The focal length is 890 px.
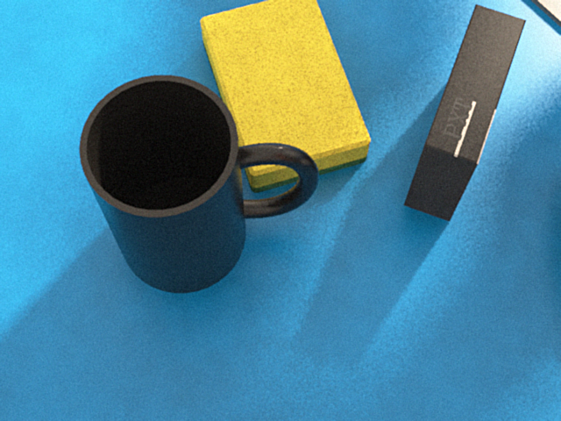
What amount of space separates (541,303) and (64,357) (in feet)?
0.805

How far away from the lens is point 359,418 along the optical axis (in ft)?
1.435

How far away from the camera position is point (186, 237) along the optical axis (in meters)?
0.389

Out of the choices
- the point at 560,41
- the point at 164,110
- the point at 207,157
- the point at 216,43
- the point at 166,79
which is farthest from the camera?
the point at 560,41

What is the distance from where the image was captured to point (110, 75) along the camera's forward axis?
1.675 ft

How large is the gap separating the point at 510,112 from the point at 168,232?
0.739ft

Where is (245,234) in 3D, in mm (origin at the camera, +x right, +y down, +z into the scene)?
(-18, 13, 474)

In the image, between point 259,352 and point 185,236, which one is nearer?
point 185,236

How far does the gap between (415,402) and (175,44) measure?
9.57 inches

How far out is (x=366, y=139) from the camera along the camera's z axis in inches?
18.41

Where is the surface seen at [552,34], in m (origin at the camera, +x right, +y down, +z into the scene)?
(0.160, -0.103, 0.523)

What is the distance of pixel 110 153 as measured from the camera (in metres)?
0.415

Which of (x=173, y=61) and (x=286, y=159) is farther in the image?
(x=173, y=61)

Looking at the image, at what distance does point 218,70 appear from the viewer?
484 mm

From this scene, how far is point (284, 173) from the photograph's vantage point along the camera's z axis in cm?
46.9

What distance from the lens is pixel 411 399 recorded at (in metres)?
0.441

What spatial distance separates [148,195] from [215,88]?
76mm
